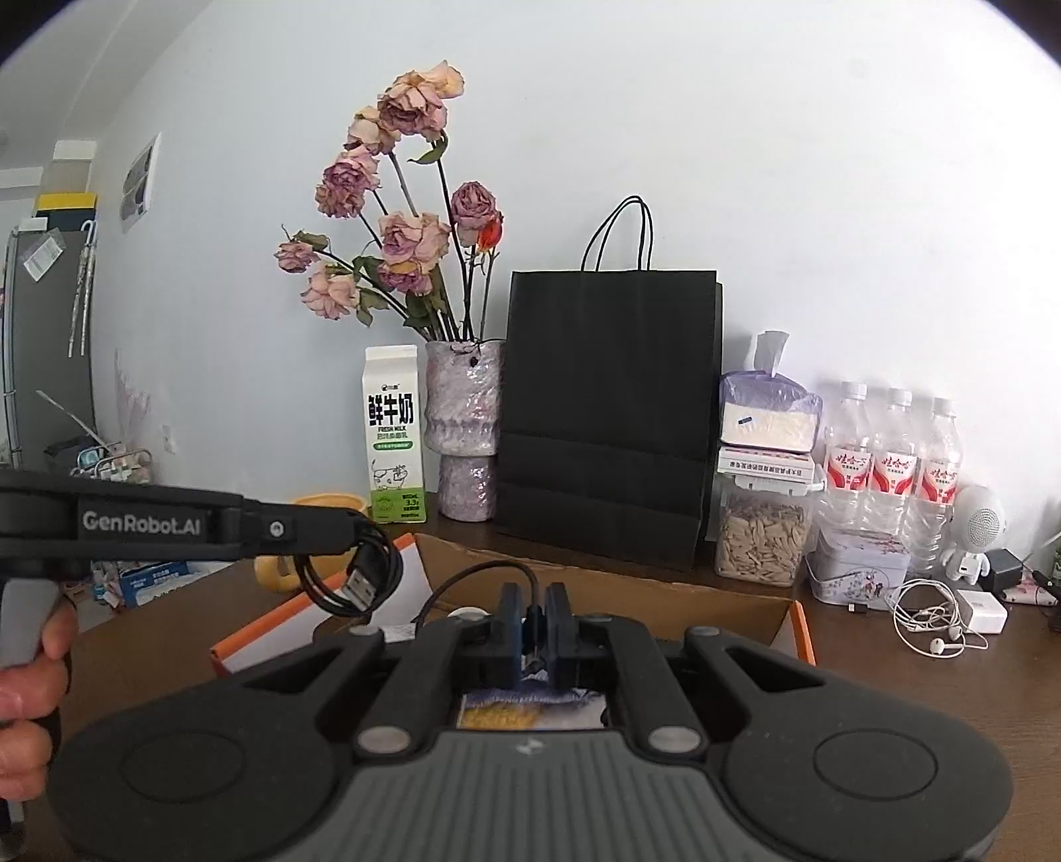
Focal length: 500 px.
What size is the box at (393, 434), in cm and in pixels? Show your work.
Real span ≈ 23.2 cm
Edge pixels: (388, 346), (398, 522)
Span in pixels = sqrt((398 - 388)^2 + (522 - 346)^2) = 176 px
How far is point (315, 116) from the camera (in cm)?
75.0
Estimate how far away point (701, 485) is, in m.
0.50
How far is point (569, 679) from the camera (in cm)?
9.0
